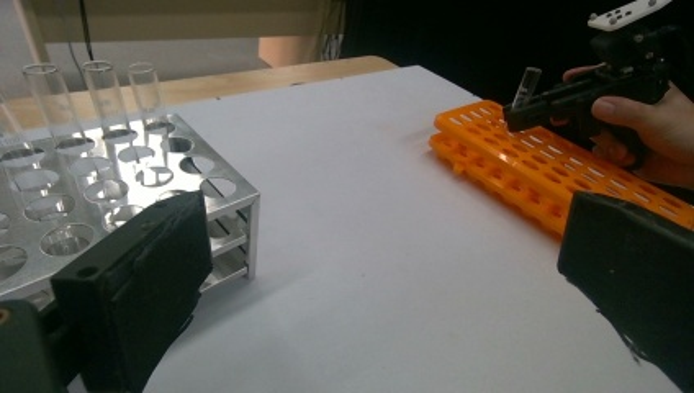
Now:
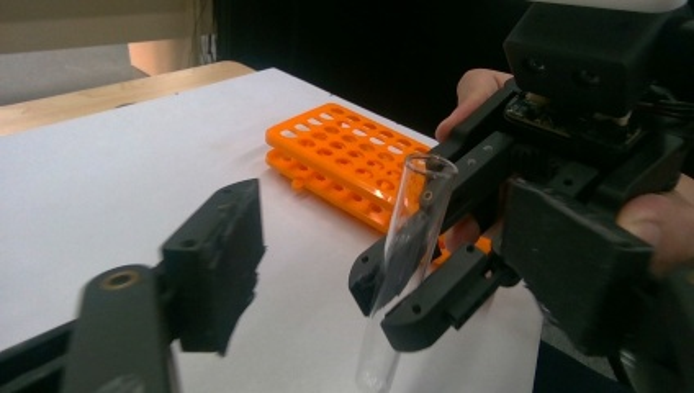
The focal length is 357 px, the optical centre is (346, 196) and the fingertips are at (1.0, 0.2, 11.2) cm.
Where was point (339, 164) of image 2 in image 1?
[505, 153]
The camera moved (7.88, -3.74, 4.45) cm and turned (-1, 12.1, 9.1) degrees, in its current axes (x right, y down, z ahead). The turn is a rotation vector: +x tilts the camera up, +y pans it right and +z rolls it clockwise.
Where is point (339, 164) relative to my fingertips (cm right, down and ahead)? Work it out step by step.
In image 1: (505, 153)
Lens distortion: small
With the camera's turn undone = (505, 153) rotated by (1, -12.1, -9.1) degrees = (413, 132)
Disparity in x = 413 - 339 = 74 px
Pixels from centre = 413 - 346 = 67 px
Depth = (focal length × move right - pixels from centre × move ahead) / disparity = (357 × 7.88 - 67 × 4.45) / 74 = (2813.16 - 298.15) / 74 = 2515.01 / 74 = 34.0 cm
Right of the camera = (x - centre x) × depth / focal length = (339 - 346) × 34.0 / 357 = -0.7 cm
Down from the camera = (y - centre y) × depth / focal length = (164 - 196) × 34.0 / 357 = -3.0 cm
Offset = (right, down, depth) - fingertips = (-0.7, -3.0, 34.0) - (1.0, 0.2, 11.2) = (-1.7, -3.2, 22.8) cm
Between the fingers? no
